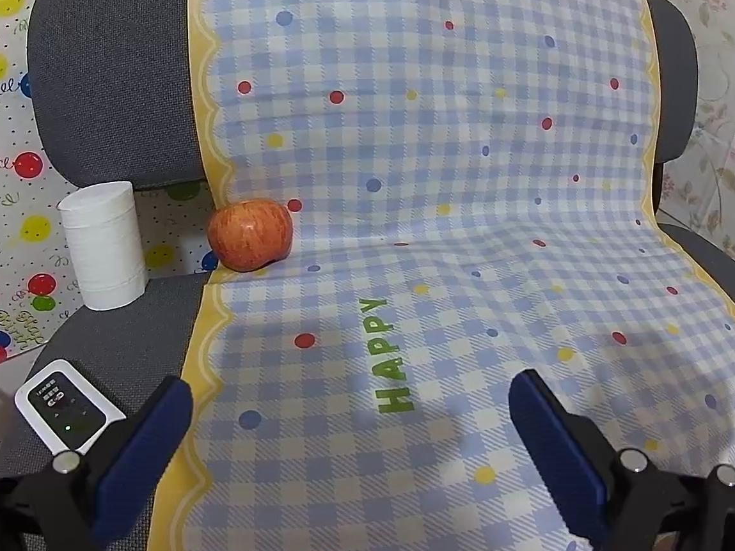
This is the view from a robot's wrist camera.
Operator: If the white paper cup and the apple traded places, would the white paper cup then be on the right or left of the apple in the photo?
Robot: Right.
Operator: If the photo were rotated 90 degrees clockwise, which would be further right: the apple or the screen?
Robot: The apple.
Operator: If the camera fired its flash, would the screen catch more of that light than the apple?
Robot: Yes.
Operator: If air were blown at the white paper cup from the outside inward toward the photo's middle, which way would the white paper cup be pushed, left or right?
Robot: Right.
